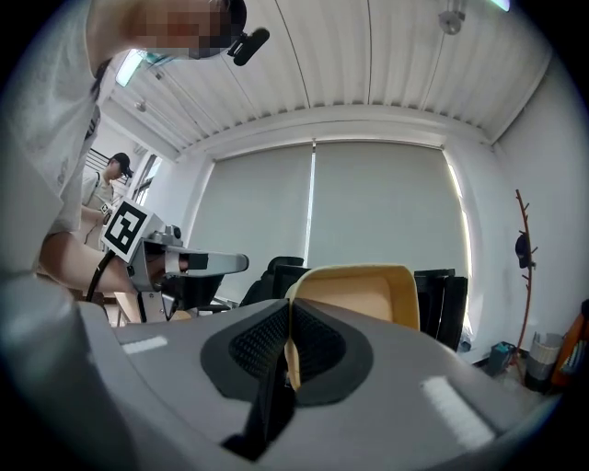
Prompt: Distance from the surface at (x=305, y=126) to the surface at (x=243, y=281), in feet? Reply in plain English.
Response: Around 6.3 ft, point to point.

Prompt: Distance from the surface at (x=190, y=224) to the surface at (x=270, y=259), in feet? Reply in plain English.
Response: Around 4.5 ft, point to point.

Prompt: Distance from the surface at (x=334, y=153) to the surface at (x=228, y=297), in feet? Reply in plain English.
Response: Around 6.7 ft, point to point.

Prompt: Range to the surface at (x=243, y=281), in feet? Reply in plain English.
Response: I'd say 4.6 ft.

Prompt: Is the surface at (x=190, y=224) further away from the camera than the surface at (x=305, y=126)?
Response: yes

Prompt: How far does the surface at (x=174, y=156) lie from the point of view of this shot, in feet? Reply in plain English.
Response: It's about 6.8 ft away.

